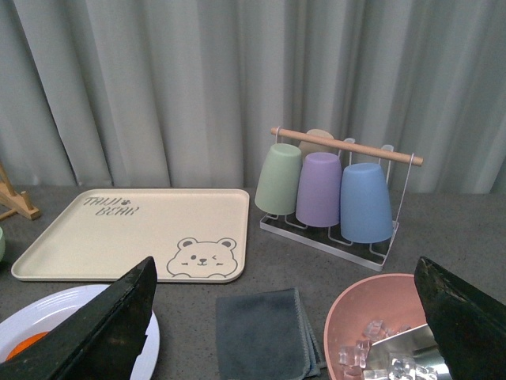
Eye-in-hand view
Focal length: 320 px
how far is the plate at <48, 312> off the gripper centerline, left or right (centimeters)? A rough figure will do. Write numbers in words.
Twenty-eight centimetres left
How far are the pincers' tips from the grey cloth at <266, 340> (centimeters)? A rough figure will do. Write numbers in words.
Thirty-four centimetres
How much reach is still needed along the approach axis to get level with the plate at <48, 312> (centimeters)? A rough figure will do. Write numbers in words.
Twenty centimetres
